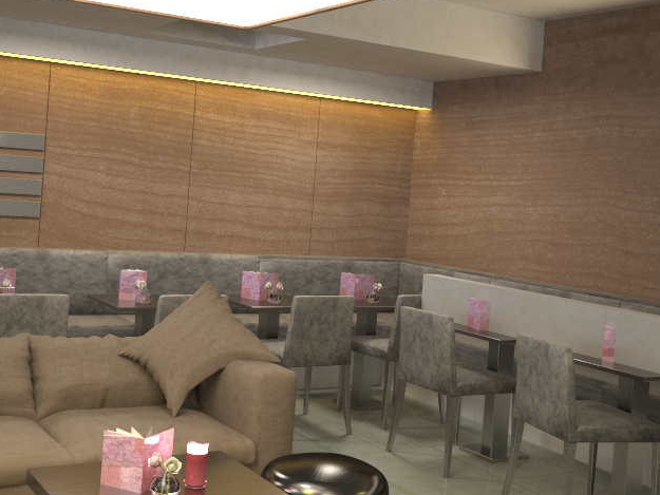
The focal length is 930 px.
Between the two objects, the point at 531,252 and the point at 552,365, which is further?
the point at 531,252

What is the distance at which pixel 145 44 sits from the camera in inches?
224

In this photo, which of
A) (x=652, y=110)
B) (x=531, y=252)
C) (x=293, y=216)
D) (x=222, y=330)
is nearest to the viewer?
(x=222, y=330)

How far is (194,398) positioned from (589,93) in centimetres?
315

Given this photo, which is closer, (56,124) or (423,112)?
(56,124)

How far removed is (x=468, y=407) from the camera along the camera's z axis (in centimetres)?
576

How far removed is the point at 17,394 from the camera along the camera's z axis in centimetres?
349

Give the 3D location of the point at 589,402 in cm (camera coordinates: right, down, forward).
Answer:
(116, 69, 425)

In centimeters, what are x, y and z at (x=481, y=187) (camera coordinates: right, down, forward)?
(104, -42, 643)

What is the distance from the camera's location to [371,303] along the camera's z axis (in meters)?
5.71

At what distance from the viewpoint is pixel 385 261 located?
6839 mm

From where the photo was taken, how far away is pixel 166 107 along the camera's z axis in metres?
6.00

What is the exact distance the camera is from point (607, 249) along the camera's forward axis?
5.50 metres

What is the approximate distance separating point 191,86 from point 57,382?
2.96 m

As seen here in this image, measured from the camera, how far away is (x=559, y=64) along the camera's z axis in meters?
5.84

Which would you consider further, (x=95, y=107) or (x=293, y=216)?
(x=293, y=216)

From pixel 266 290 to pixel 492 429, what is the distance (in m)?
1.50

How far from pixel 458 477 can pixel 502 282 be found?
1761mm

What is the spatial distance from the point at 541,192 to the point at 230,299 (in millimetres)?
2094

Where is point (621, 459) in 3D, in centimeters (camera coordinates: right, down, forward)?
(129, 94, 423)

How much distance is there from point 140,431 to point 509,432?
2699 millimetres

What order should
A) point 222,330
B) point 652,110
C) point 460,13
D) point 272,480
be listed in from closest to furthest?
point 272,480, point 222,330, point 652,110, point 460,13

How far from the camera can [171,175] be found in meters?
6.06
